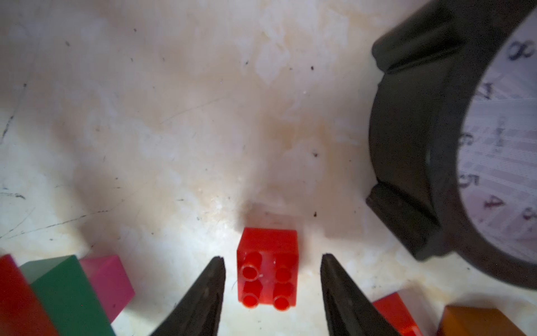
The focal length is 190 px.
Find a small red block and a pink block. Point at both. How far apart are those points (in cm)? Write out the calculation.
Small red block: pixel (390, 306), depth ≈ 11.2 cm
Pink block: pixel (105, 272), depth ≈ 11.7 cm
Difference in the image plane ≈ 17.5 cm
Depth difference = 11.7 - 11.2 = 0.5 cm
Straight-line distance = √(difference in the image plane² + depth difference²) = √(17.5² + 0.5²) = 17.5 cm
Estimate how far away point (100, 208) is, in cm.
11.7
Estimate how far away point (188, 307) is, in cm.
7.0
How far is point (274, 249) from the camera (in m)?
0.095
